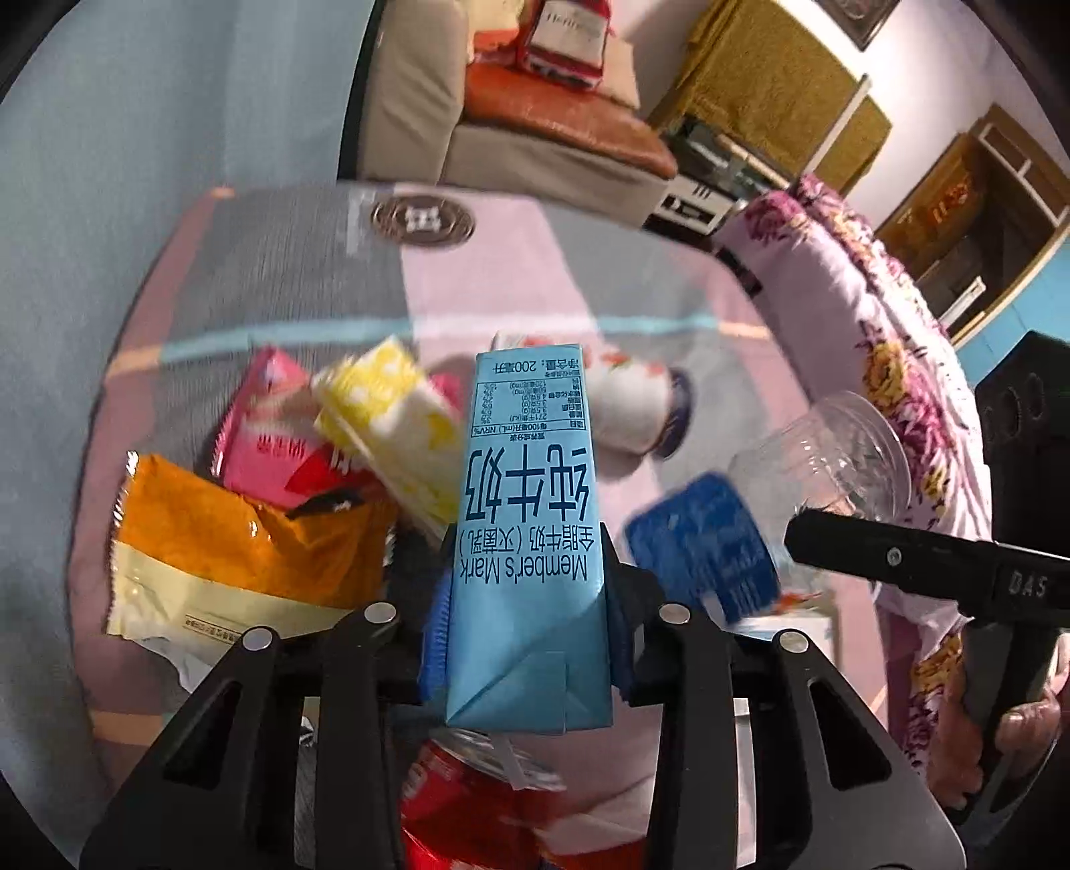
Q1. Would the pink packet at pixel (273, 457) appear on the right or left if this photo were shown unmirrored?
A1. Left.

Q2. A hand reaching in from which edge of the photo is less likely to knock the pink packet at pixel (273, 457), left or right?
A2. Right.

